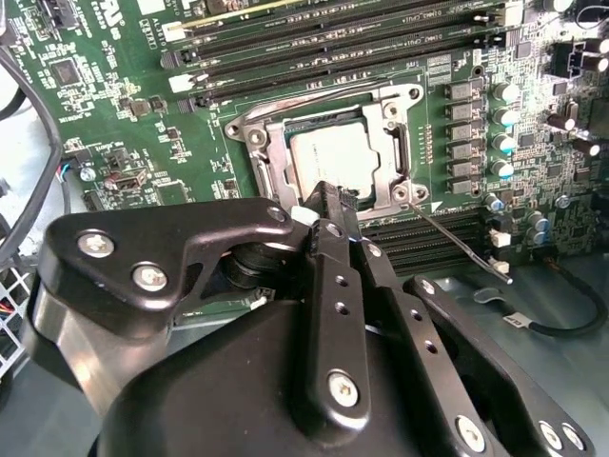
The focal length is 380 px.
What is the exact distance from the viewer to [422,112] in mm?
195

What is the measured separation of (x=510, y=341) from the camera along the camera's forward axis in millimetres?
198

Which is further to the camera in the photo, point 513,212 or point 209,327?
point 209,327

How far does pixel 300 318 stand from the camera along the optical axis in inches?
3.34

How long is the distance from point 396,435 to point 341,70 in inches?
6.39

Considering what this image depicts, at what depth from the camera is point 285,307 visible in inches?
3.42

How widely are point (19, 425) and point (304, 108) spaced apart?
23.7cm

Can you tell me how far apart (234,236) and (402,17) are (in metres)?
0.138

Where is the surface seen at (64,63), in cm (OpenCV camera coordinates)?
(-11.8, -8.0, 18.3)

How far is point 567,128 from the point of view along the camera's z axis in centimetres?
18.6

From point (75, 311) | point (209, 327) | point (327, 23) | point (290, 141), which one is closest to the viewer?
point (75, 311)

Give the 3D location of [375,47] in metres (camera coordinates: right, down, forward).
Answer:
(0.034, -0.085, 0.178)

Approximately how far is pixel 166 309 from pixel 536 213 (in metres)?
0.224

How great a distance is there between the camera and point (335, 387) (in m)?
0.063

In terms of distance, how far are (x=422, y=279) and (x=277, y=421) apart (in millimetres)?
75

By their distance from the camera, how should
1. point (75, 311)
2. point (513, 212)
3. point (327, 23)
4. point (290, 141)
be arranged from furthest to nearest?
point (513, 212) > point (290, 141) > point (327, 23) > point (75, 311)

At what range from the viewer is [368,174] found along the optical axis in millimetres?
203

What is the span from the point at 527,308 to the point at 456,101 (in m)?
0.122

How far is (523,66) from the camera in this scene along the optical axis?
0.603 feet

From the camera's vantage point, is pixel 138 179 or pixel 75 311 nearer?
pixel 75 311

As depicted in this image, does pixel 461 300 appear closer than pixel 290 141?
No

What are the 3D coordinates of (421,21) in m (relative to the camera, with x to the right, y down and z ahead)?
(0.054, -0.095, 0.172)

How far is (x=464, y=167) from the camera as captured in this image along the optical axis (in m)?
0.201
